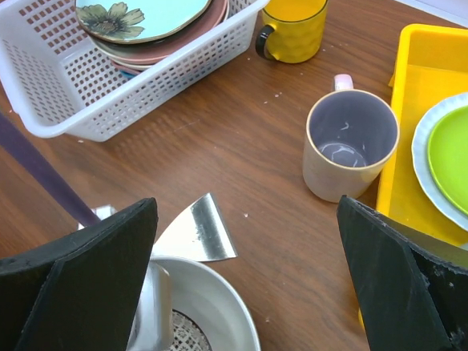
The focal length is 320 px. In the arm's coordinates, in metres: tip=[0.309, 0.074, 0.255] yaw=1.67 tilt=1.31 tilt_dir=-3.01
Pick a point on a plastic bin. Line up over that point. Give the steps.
Plastic bin: pixel (34, 73)
Going straight down, the gripper lands at: (272, 267)
Gap right in the picture ≈ -0.326 m
Gap up in the picture ≈ 0.261 m
Picture right, in the arm's axes = (cos(yaw), sin(yaw)) = (cos(1.67), sin(1.67)) = (-0.099, 0.995)
Picture up, in the arm's axes = (-sin(yaw), cos(yaw)) = (-0.995, -0.099)
Move = gap right × picture right + gap up × picture up = -0.326 × (-0.099, 0.995) + 0.261 × (-0.995, -0.099) = (-0.227, -0.350) m
Goal = tip + move = (0.309, 0.074) + (-0.227, -0.350) = (0.082, -0.276) m
Distance to move = √((-0.227)² + (-0.350)²) = 0.417 m
Lined up already (within 0.02 m)? 0.417 ≥ 0.02, so no
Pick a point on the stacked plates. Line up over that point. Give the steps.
Stacked plates: pixel (147, 1)
Going straight down, the gripper lands at: (272, 267)
Gap right in the picture ≈ -0.156 m
Gap up in the picture ≈ 0.341 m
Picture right, in the arm's axes = (cos(yaw), sin(yaw)) = (cos(1.67), sin(1.67)) = (-0.099, 0.995)
Picture up, in the arm's axes = (-sin(yaw), cos(yaw)) = (-0.995, -0.099)
Move = gap right × picture right + gap up × picture up = -0.156 × (-0.099, 0.995) + 0.341 × (-0.995, -0.099) = (-0.324, -0.189) m
Goal = tip + move = (0.309, 0.074) + (-0.324, -0.189) = (-0.015, -0.115) m
Distance to move = √((-0.324)² + (-0.189)²) = 0.375 m
Lined up already (within 0.02 m)? 0.375 ≥ 0.02, so no
